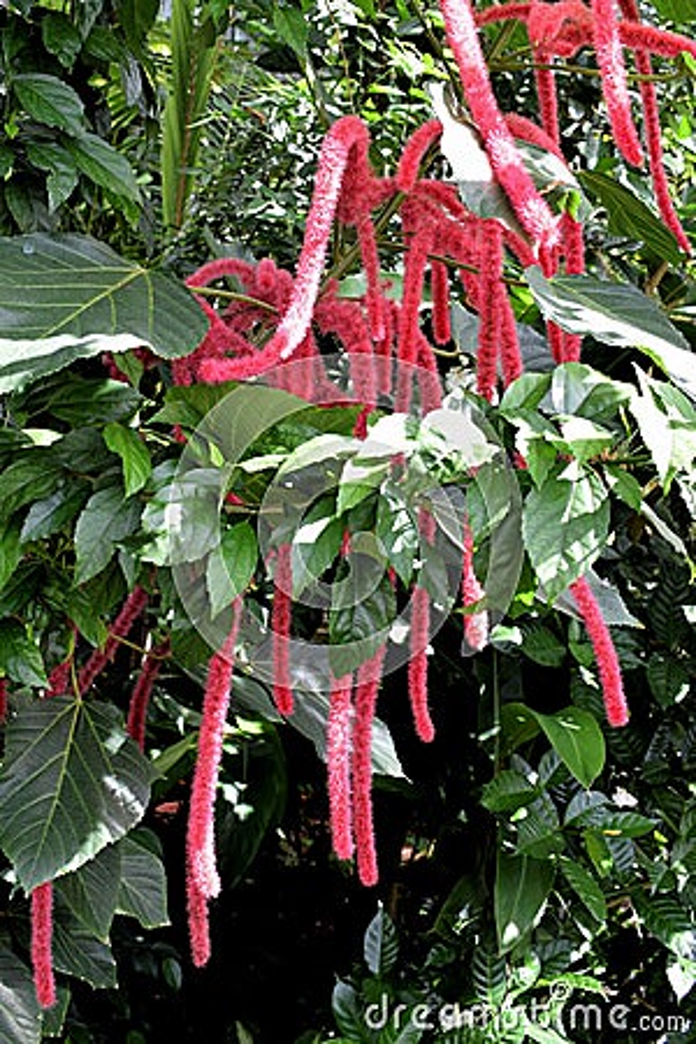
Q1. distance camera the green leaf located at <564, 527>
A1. Somewhere near 1.42 meters.

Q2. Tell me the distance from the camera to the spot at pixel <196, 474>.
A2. About 1.48 meters.

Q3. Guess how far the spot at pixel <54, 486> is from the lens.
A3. Estimated at 1.59 meters.

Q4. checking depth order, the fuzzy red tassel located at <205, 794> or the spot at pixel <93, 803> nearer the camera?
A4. The fuzzy red tassel located at <205, 794> is closer.

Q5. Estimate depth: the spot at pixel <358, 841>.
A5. It's 1.54 meters away.

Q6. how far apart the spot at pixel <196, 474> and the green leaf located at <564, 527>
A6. About 0.27 meters.

